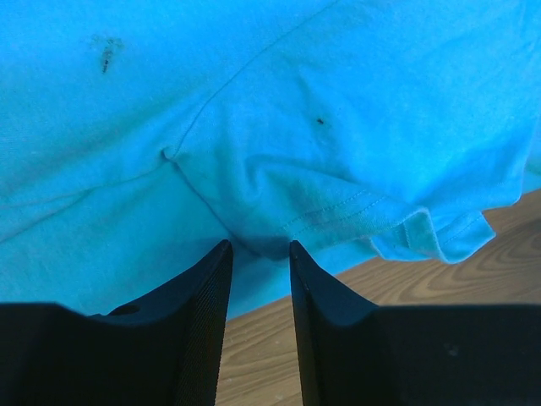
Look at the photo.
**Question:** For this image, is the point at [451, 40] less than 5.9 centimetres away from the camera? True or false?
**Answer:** False

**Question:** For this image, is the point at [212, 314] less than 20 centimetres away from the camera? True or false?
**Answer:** True

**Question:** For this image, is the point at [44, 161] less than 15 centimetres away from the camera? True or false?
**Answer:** True

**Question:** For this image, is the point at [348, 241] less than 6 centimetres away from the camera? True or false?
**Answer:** False

